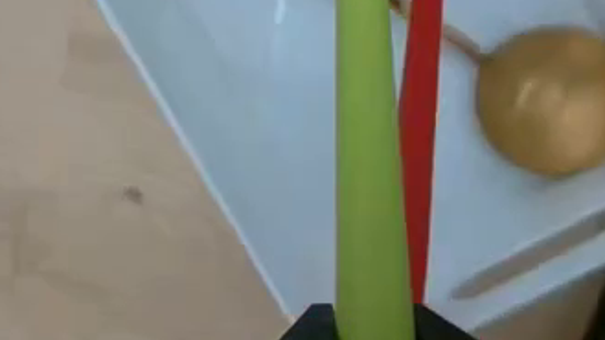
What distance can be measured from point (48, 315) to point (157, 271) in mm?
58

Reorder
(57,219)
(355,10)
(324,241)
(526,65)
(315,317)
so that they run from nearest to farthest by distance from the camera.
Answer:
1. (315,317)
2. (355,10)
3. (526,65)
4. (324,241)
5. (57,219)

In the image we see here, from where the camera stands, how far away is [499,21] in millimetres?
223

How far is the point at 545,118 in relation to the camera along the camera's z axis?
0.20 m

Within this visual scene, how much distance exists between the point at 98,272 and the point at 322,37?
0.14 meters

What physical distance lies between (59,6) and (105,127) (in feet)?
0.18

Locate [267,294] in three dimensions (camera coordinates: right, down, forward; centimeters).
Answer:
(-1.5, 5.4, 25.3)

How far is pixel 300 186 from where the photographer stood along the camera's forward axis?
241 millimetres

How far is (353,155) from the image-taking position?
104 mm

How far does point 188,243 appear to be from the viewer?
0.26 metres

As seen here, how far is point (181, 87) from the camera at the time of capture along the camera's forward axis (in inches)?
9.60

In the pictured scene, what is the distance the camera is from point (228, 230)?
0.25 m

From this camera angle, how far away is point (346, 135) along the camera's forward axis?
106mm

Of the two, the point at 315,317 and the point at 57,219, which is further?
the point at 57,219

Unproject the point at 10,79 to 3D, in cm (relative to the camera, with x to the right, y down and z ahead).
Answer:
(-12.7, -3.9, 26.2)

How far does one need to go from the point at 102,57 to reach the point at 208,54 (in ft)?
0.16

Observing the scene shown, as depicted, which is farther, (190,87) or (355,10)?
(190,87)

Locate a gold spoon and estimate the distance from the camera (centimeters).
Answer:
(556,100), 20.0 centimeters
